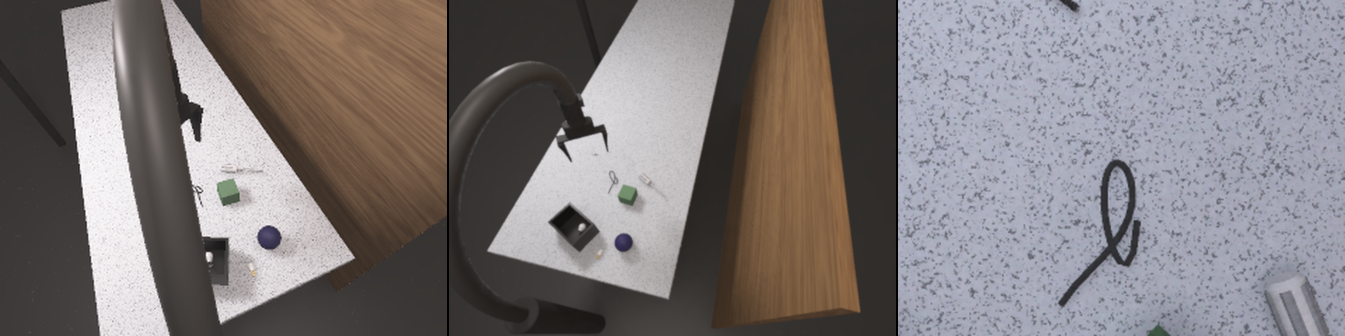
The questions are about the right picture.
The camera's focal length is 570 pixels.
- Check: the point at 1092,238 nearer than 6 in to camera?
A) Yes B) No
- B
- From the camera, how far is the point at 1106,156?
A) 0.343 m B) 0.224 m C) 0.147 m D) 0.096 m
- A
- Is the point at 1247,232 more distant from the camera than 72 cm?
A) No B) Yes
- A
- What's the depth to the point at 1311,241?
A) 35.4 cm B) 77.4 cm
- A
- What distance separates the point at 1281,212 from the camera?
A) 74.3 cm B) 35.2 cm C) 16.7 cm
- B
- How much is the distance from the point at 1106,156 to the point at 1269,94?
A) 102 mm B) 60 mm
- A
